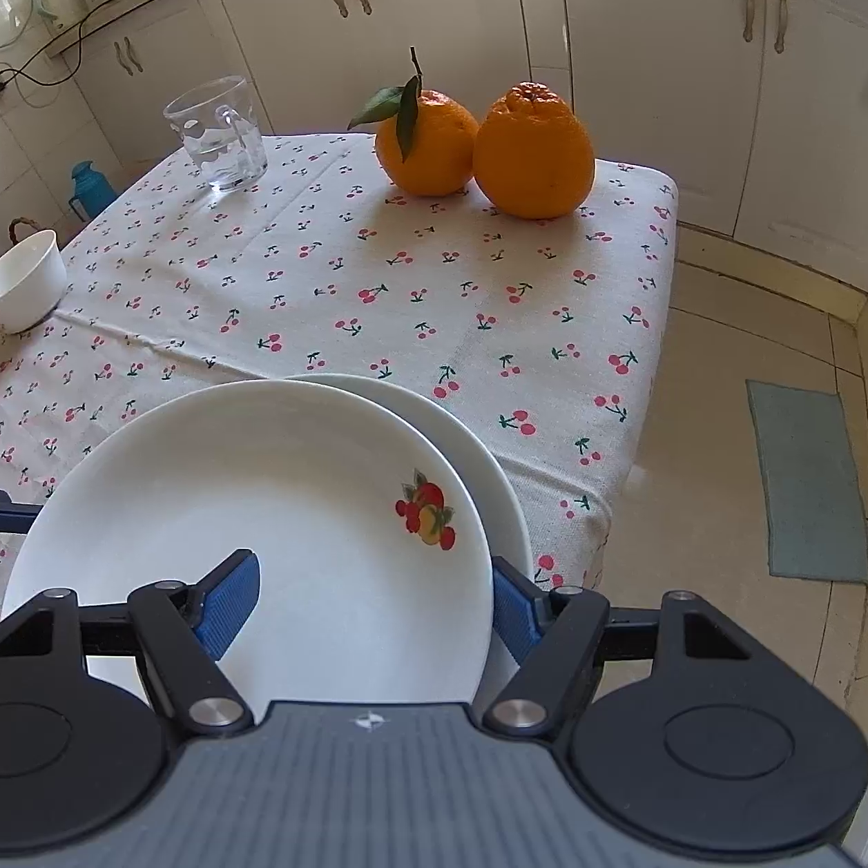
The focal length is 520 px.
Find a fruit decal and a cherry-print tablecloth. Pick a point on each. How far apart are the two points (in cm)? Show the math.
Fruit decal: at (428, 514), depth ≈ 14.6 cm
Cherry-print tablecloth: at (387, 295), depth ≈ 29.4 cm
Difference across the image ≈ 10.8 cm
Depth difference = 29.4 − 14.6 = 14.8 cm
Distance = √(difference across the image² + depth difference²) = √(10.8² + 14.8²) = 18.3 cm
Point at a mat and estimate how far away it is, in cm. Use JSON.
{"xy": [808, 482], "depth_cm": 64.5}
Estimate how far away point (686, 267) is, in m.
0.94
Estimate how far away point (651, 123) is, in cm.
74.5
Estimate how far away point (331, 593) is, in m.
0.16
